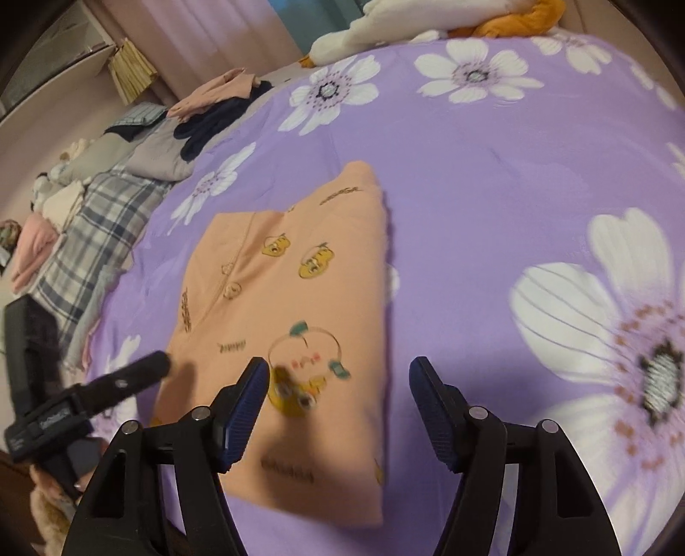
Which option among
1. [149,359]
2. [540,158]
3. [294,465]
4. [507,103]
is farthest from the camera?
[507,103]

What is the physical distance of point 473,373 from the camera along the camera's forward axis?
0.380 feet

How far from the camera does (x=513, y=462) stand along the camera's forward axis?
57 mm

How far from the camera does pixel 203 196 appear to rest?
1.531ft

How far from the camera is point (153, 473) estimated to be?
5.1 centimetres

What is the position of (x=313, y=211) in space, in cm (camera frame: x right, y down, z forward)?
(-2.1, -6.1, 18.8)

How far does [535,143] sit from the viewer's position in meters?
0.175

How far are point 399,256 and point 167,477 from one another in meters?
0.267

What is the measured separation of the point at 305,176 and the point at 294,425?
0.938ft

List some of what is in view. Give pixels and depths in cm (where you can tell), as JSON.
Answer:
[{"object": "plaid blanket", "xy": [93, 231]}, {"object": "garment", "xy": [291, 299], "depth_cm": 14.5}]

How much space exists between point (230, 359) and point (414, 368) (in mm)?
108

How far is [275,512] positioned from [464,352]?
13.8cm

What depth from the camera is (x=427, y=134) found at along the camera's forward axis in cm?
25.1

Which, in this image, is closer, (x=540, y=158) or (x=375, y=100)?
(x=540, y=158)

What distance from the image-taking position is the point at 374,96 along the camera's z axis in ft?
1.229

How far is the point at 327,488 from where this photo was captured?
9.5 centimetres

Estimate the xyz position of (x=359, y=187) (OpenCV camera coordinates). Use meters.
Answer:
(0.013, -0.075, 0.175)

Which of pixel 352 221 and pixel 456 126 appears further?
pixel 456 126
